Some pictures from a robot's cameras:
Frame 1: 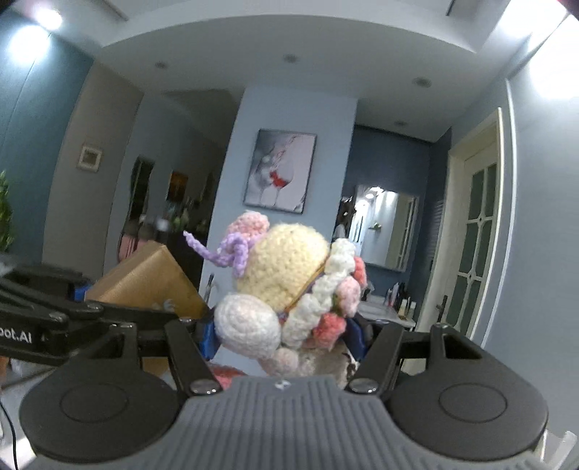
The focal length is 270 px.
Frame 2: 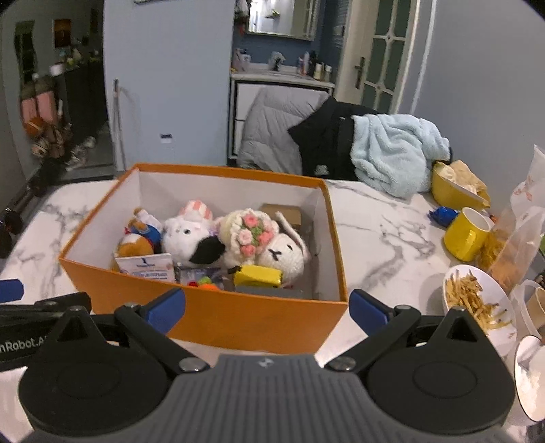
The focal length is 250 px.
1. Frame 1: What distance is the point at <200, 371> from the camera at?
It's about 2.5 inches away.
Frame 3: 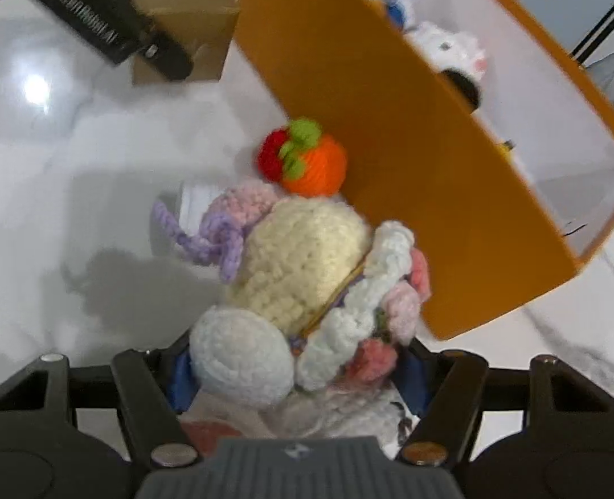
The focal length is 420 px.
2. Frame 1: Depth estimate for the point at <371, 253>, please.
The camera is 89.2 inches from the point at <371, 253>.
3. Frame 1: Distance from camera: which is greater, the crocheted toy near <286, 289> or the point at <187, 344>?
The crocheted toy near <286, 289> is more distant.
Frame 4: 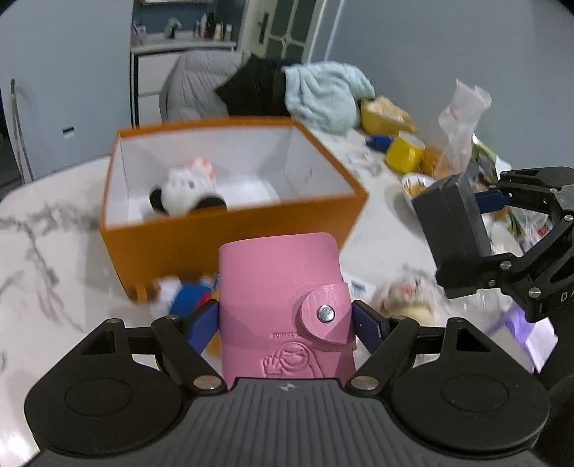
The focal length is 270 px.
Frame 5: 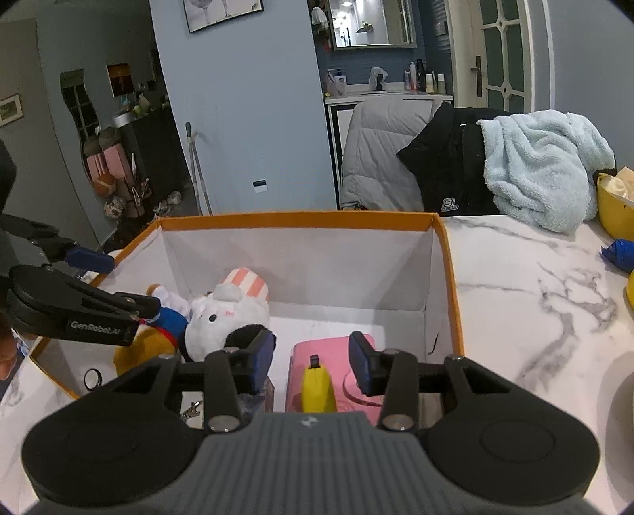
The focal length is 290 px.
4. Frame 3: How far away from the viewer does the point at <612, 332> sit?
Around 11.9 inches.
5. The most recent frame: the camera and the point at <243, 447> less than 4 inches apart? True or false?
true
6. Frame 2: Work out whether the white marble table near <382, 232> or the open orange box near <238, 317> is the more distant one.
I'd go with the white marble table.
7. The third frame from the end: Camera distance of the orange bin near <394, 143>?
I'd estimate 8.9 inches.
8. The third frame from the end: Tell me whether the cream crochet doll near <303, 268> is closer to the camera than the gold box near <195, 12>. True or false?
true
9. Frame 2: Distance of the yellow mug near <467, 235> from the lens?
15.5 inches from the camera.
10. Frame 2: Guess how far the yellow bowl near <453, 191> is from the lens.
That's 20.2 inches.
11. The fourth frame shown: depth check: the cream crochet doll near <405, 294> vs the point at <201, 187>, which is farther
The point at <201, 187> sits farther back.
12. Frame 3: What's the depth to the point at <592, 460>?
Its depth is about 1.9 inches.
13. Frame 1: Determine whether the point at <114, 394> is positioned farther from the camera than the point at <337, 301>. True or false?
false
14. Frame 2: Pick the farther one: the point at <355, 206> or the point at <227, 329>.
The point at <355, 206> lies farther out.
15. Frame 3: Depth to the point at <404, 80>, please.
8.1 inches.
